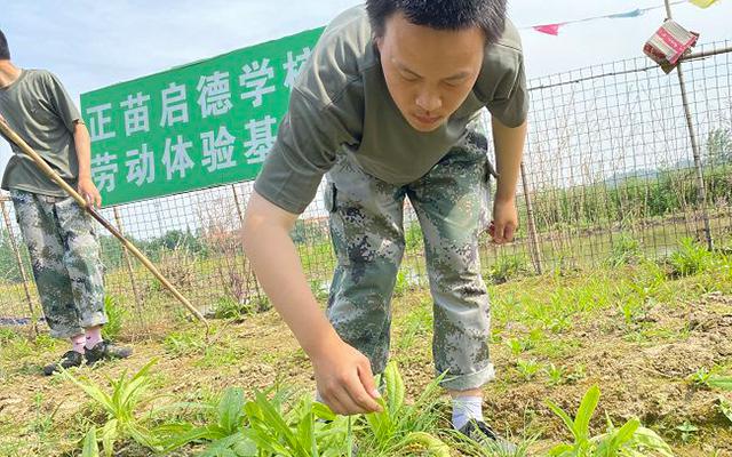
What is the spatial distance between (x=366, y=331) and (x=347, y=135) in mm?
696

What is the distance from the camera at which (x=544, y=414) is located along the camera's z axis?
191 cm

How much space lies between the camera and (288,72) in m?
5.08

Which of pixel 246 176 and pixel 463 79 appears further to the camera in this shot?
pixel 246 176

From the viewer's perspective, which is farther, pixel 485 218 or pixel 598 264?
pixel 598 264

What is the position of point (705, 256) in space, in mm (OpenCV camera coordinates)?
(2347, 194, 4289)

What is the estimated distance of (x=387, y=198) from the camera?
1892mm

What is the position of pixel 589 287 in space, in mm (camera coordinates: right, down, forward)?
(1365, 359, 3781)

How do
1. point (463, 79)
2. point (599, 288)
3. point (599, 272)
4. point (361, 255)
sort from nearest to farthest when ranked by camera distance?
point (463, 79) < point (361, 255) < point (599, 288) < point (599, 272)

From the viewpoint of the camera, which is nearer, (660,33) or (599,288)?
(599,288)

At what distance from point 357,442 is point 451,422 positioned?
1.25 feet

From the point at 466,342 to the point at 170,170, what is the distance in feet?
14.1

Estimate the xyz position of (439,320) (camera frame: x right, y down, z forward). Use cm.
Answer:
(23, 28, 191)

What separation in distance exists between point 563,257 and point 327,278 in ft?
7.03

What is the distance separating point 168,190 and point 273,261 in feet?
15.0

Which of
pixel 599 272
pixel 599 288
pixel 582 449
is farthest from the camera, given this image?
pixel 599 272

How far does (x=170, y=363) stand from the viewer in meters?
3.70

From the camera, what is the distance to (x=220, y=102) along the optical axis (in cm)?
539

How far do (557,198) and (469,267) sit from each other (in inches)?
152

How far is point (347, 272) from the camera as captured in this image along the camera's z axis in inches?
75.4

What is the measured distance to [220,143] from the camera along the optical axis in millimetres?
5363

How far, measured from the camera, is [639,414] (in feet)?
5.85

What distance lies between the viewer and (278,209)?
1311 mm
